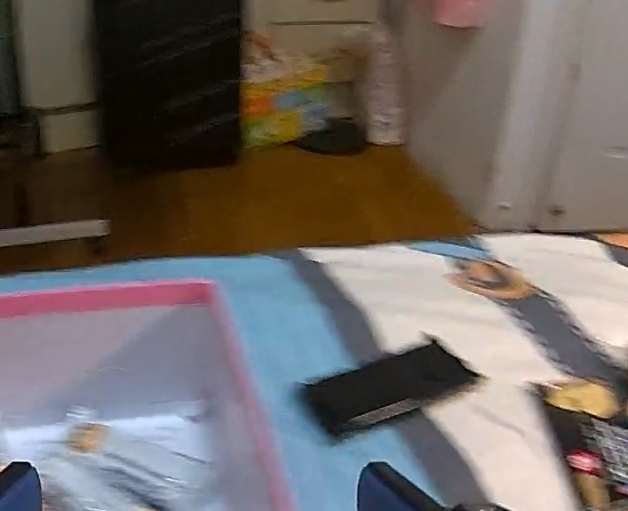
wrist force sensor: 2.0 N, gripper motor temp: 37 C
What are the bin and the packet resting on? They're on a patterned fabric cover in blue, white and grey.
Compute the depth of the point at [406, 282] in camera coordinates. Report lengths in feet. 2
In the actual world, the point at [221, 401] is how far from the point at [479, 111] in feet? 4
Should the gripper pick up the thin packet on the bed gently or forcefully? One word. Gently
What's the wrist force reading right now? The wrist force sensor reads 2.0 N.
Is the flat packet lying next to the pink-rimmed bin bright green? No, the packet is black.
